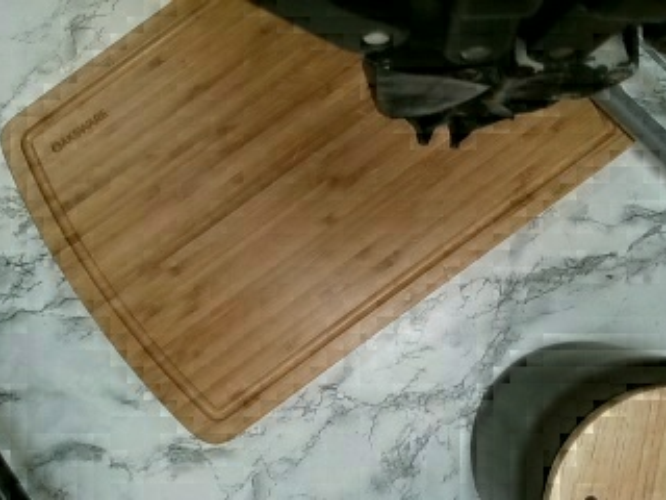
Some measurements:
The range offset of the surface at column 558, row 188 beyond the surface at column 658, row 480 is 148 mm.
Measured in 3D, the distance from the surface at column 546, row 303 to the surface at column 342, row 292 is 154 mm.
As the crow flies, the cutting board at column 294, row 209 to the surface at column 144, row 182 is 117 mm.
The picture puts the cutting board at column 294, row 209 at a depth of 480 mm.
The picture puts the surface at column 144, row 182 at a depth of 488 mm.
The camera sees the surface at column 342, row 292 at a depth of 475 mm.
